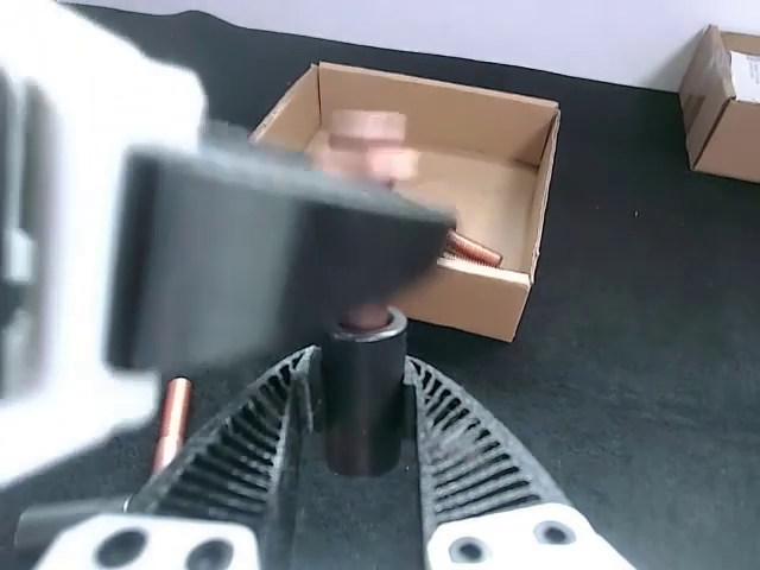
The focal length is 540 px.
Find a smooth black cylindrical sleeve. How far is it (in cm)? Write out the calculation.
Pixel: (362, 416)
Edge pixels: (324, 390), (403, 392)
Span in pixels = √((403 - 324)² + (392 - 390)²) = 79 px
True span ≈ 1.7 cm
Distance from the camera = focal length × true span / span in pixels = 540 × 1.7 / 79 = 11.6 cm
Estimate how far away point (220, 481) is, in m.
0.087
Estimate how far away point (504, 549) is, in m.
0.074
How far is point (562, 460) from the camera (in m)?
0.203
